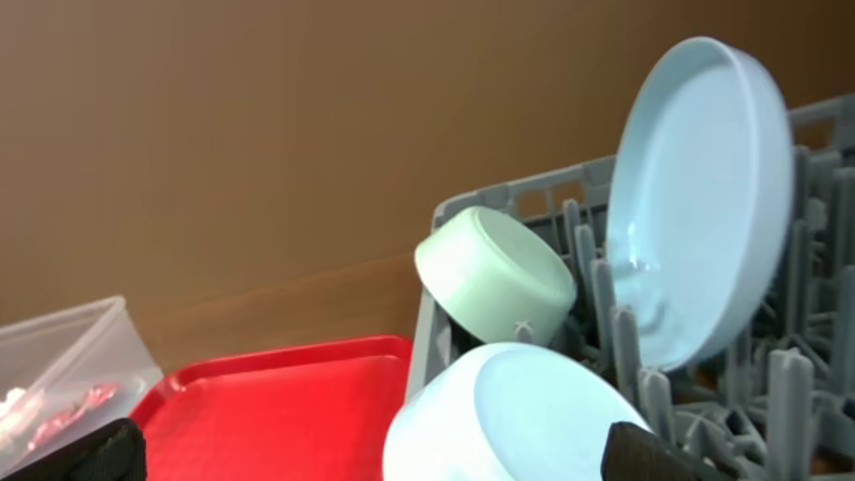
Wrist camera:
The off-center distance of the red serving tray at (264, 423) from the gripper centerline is 0.097 m left.
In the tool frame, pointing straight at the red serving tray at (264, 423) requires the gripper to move down.
